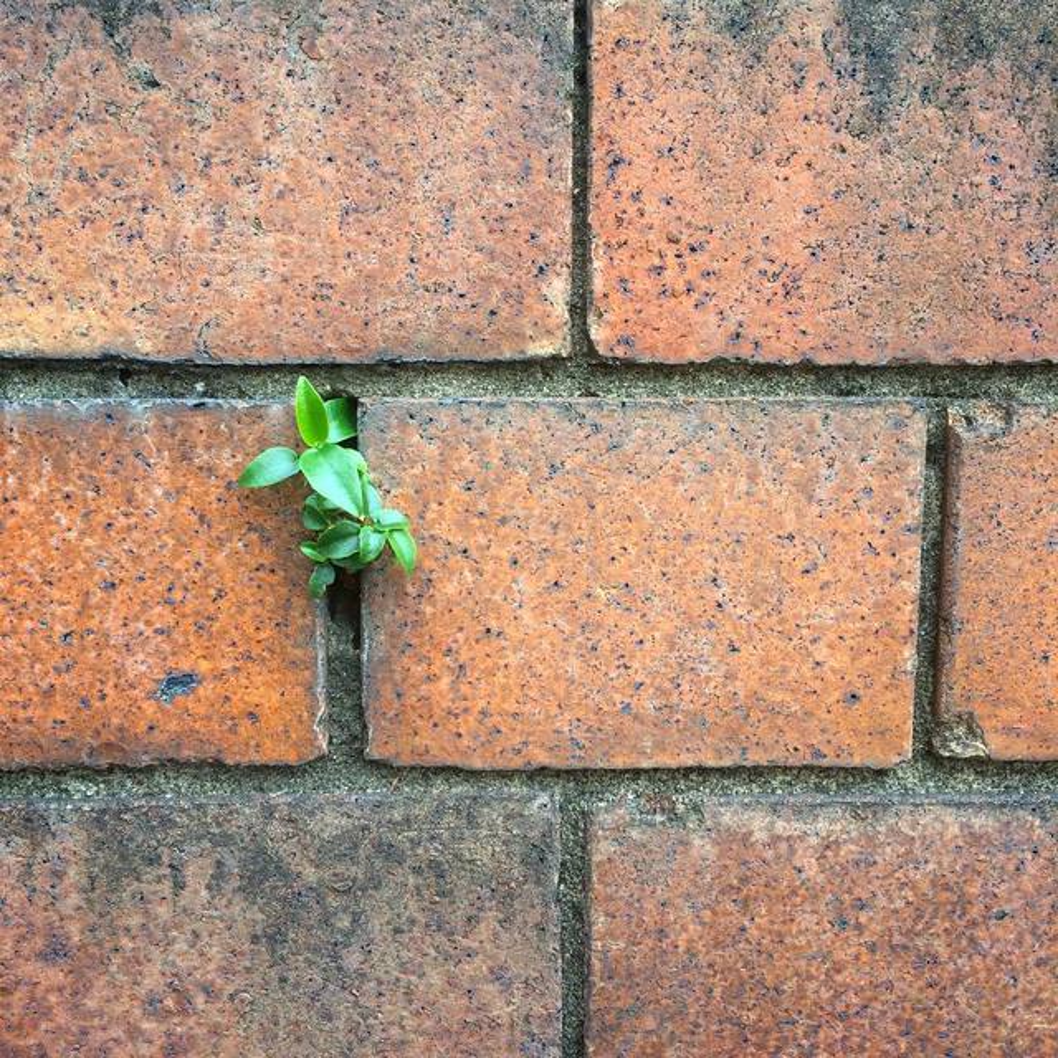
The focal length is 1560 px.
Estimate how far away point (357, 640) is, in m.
0.355
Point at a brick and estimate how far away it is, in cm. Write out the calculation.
Position in the image: (645, 584)
Edges: (367, 594), (918, 574)
Apparent span = √((918 - 367)² + (594 - 574)²) = 551 px
Physical span ≈ 12.4 cm
Depth = focal length · physical span / apparent span = 1560 · 12.4 / 551 = 35.1 cm
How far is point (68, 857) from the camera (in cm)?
35.6
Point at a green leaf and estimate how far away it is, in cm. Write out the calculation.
Position in the image: (309, 414)
Edges: (301, 376), (318, 447)
Apparent span = √((318 - 301)² + (447 - 376)²) = 73 px
Physical span ≈ 1.6 cm
Depth = focal length · physical span / apparent span = 1560 · 1.6 / 73 = 34.2 cm
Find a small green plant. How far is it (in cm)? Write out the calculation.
Position in the image: (334, 493)
Edges: (298, 379), (366, 564)
Apparent span = √((366 - 298)² + (564 - 379)²) = 197 px
Physical span ≈ 4.3 cm
Depth = focal length · physical span / apparent span = 1560 · 4.3 / 197 = 34.1 cm
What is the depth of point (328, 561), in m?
0.345
